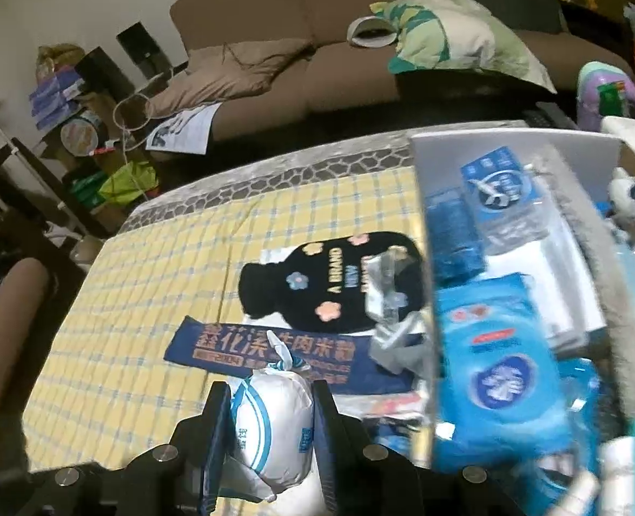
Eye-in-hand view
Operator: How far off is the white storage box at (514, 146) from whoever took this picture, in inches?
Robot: 10.6in.
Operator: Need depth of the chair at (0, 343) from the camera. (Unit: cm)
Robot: 58.1cm.
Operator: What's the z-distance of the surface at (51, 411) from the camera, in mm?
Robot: 330mm.
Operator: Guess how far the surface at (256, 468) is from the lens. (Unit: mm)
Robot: 90mm.
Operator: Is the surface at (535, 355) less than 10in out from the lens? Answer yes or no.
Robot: Yes.
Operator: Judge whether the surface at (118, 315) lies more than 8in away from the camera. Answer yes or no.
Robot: Yes.
